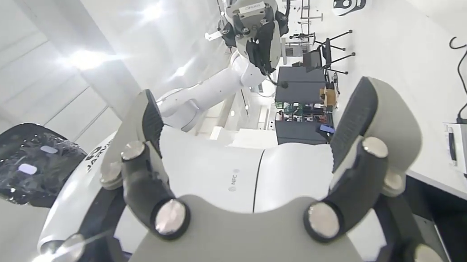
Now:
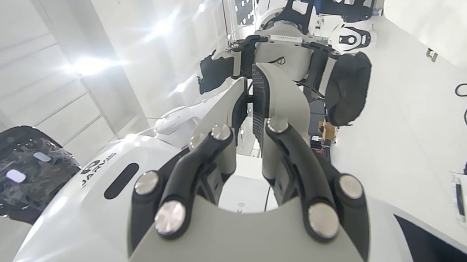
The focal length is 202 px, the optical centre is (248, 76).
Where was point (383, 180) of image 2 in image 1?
hidden
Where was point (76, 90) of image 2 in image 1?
[78, 85]
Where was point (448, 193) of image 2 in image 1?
[441, 141]
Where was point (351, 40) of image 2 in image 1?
[346, 3]
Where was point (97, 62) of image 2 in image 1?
[93, 55]
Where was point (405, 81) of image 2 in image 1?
[401, 40]
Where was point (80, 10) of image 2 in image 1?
[64, 2]
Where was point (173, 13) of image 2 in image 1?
out of view
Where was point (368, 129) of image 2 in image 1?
hidden
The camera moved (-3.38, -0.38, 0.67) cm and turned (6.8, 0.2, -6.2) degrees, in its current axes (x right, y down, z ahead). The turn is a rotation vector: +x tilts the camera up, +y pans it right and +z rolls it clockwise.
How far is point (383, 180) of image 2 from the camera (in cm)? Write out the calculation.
In image 1: hidden, so can't triangulate
Depth by eye ≈ 203.6 cm
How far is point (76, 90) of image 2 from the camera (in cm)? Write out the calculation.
In image 1: (78, 85)
Lens distortion: small
Without the rotation = (78, 85) rotated by (-6.8, -0.2, 6.2) degrees = (74, 91)
Shift in x = 74 − 76 = -2 px, too small to triangulate
Depth by eye ≈ 335.9 cm
